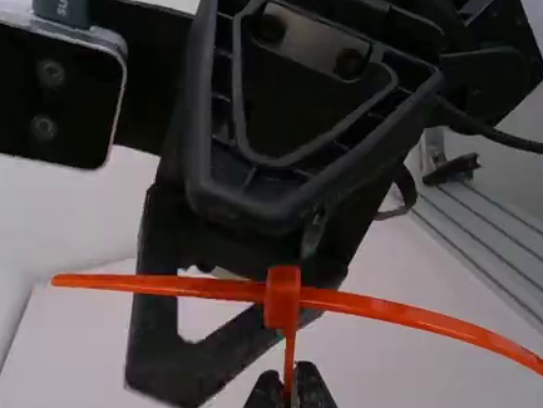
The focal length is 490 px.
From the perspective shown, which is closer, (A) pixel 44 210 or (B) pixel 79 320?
(B) pixel 79 320

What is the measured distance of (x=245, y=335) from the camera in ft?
0.375

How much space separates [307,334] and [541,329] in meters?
0.277

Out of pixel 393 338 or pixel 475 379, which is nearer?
pixel 475 379

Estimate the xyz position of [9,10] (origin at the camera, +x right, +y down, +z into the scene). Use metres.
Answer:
(-0.074, -0.055, 0.141)

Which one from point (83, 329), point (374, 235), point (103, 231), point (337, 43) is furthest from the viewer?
point (103, 231)

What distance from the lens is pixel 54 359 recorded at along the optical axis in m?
0.694

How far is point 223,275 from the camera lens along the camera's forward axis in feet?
0.502

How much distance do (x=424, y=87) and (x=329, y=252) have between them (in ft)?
0.200

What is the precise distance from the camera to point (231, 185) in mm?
76

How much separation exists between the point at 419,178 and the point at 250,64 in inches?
32.16

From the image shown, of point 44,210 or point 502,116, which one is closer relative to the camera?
point 502,116

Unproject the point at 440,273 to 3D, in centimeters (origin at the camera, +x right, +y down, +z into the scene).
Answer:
(24.1, 9.8, 68.6)

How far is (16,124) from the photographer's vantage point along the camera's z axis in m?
0.142

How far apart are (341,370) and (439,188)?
41.7 cm

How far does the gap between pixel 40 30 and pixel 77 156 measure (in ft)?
0.118

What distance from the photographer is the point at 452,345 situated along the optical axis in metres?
0.561

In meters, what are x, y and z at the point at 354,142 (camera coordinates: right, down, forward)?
(0.018, -0.013, 0.104)

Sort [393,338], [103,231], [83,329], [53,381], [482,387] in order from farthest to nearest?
[103,231], [83,329], [53,381], [393,338], [482,387]

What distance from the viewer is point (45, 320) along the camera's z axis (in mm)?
792

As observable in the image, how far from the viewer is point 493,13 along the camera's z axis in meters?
0.226

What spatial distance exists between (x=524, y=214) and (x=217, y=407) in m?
0.514

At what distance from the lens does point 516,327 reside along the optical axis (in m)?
0.564
